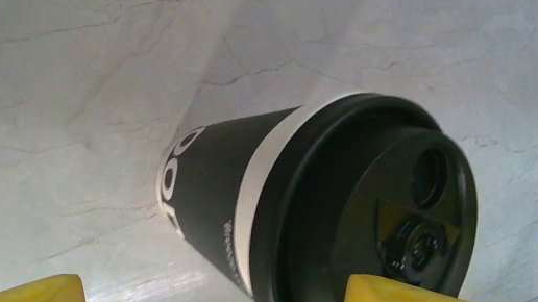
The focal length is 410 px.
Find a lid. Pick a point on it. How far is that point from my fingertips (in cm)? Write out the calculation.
Where the fingertips would meet: pixel (215, 297), depth ≈ 9.3 cm
Lid: pixel (369, 191), depth ≈ 10.7 cm
Forward = object depth − fingertip depth = 10.7 − 9.3 = 1.4 cm
Right of the fingertips ≈ 4.1 cm
Down from the fingertips ≈ -2.3 cm
Straight-line distance = √(forward² + right² + down²) = √(1.4² + 4.1² + (-2.3)²) = 4.9 cm
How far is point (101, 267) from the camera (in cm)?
20.3
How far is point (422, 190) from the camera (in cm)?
12.4
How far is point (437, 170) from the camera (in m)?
0.125
